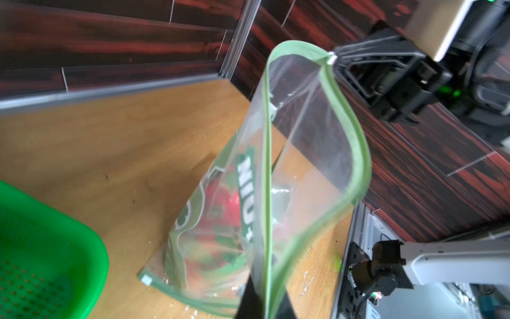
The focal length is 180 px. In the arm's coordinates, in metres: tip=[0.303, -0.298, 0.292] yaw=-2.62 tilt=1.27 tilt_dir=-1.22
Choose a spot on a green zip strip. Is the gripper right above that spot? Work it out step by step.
Green zip strip: at (275, 277)
Where the gripper would land: (261, 262)
Gap right in the image ~ -0.005 m, ignoring height (the point only appears right of the landing spot because of the viewpoint)
Gap up in the image ~ -0.011 m
Image right, in the arm's axes = (cos(yaw), sin(yaw)) = (cos(-2.62), sin(-2.62)) = (-0.867, -0.498)
Image up, in the arm's axes = (-sin(yaw), cos(yaw)) = (0.498, -0.867)
Move = gap right * image right + gap up * image up = -0.005 * (-0.867, -0.498) + (-0.011) * (0.498, -0.867) = (-0.001, 0.012) m
Goal = tip + move = (0.303, -0.298) + (-0.001, 0.012) = (0.302, -0.286) m
Distance to move = sqrt((-0.001)**2 + 0.012**2) = 0.012 m
Lined up (within 0.02 m)? 0.012 < 0.02, so yes
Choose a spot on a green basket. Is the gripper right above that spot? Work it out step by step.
Green basket: at (54, 256)
Where the gripper would land: (261, 262)
Gap right in the image ~ -0.167 m
Gap up in the image ~ 0.045 m
Image right, in the arm's axes = (cos(yaw), sin(yaw)) = (cos(-2.62), sin(-2.62)) = (-0.867, -0.498)
Image up, in the arm's axes = (-sin(yaw), cos(yaw)) = (0.498, -0.867)
Move = gap right * image right + gap up * image up = -0.167 * (-0.867, -0.498) + 0.045 * (0.498, -0.867) = (0.167, 0.044) m
Goal = tip + move = (0.303, -0.298) + (0.167, 0.044) = (0.470, -0.254) m
Distance to move = sqrt(0.167**2 + 0.044**2) = 0.173 m
Lined up (within 0.02 m)? 0.173 >= 0.02, so no
